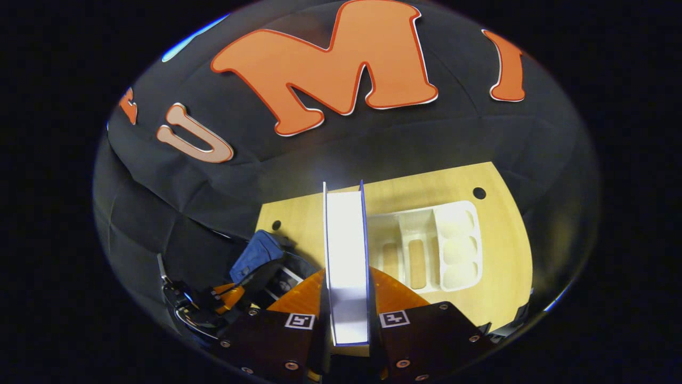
**Question:** Distance from camera to the bookshelf at [453, 240]: does it exceed 15 centimeters? Yes or no?
**Answer:** yes

**Question:** Distance from camera to the schoolbag at [256, 253]: does it exceed 120 centimeters? Yes or no?
**Answer:** no

**Question:** Distance from camera to the point at [334, 177]: does it exceed 40 centimeters? Yes or no?
**Answer:** yes

**Question:** Distance from camera to the point at [351, 314]: does it exceed 18 centimeters? Yes or no?
**Answer:** no

